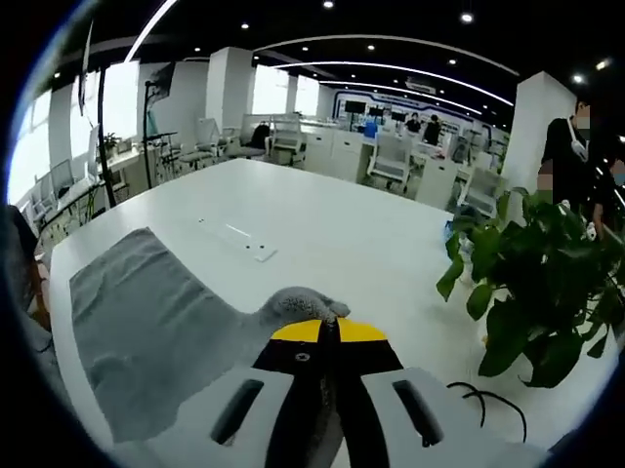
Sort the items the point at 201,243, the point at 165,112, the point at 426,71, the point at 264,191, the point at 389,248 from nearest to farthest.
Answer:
1. the point at 201,243
2. the point at 389,248
3. the point at 264,191
4. the point at 165,112
5. the point at 426,71

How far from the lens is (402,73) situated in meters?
4.308

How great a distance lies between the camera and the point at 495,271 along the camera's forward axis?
0.679ft

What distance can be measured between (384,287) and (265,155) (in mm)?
2566

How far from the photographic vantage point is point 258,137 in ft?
8.482

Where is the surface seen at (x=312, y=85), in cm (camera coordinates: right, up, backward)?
(-36.4, 465.6, -559.4)

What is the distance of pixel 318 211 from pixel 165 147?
2.282m

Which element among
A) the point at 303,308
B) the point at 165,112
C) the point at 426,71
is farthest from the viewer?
the point at 426,71

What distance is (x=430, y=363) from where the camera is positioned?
245 millimetres

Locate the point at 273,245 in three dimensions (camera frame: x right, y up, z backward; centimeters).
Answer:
(-11.4, -4.0, -47.0)

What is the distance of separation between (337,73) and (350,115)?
6.008 feet

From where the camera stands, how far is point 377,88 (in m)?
5.191

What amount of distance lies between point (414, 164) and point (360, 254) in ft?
7.446

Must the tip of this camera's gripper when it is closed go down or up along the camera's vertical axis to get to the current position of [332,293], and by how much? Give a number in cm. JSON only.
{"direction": "down", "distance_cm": 6.6}

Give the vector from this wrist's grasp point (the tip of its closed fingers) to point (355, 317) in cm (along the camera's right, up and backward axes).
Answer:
(4.4, -9.6, -19.8)

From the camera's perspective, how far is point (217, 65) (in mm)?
2991

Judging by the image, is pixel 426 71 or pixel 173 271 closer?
pixel 173 271

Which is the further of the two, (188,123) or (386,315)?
(188,123)

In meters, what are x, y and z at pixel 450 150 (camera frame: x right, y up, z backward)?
(1.878, 1.141, -2.485)

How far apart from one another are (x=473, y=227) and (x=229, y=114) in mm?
4749

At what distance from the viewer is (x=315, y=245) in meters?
0.489

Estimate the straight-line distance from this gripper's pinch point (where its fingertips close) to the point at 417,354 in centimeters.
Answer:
24.2

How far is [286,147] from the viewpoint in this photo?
2.717 metres

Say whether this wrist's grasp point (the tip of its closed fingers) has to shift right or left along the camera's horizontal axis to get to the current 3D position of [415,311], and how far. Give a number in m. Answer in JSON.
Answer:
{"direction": "right", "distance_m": 0.162}

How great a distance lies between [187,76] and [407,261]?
553.4 cm

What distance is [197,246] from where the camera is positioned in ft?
1.409
